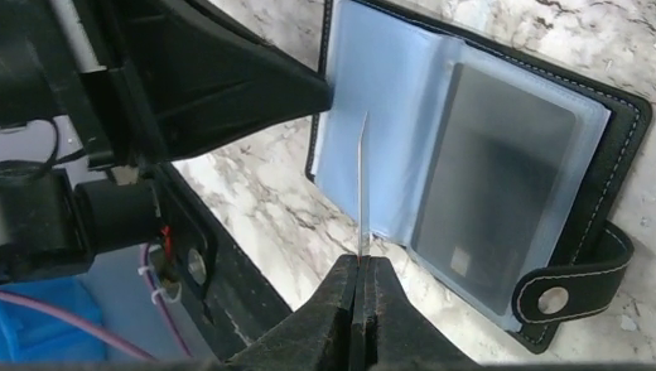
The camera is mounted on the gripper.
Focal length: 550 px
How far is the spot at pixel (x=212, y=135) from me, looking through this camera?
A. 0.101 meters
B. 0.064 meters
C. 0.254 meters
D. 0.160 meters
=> C
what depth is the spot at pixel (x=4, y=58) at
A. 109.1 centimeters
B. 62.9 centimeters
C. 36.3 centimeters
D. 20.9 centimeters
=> D
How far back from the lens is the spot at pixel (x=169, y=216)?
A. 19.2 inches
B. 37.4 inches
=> A
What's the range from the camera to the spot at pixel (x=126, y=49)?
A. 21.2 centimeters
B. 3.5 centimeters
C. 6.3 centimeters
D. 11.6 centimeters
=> A
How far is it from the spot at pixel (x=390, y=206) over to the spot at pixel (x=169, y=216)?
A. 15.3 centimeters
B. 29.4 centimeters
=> B
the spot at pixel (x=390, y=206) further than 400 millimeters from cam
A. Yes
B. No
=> B
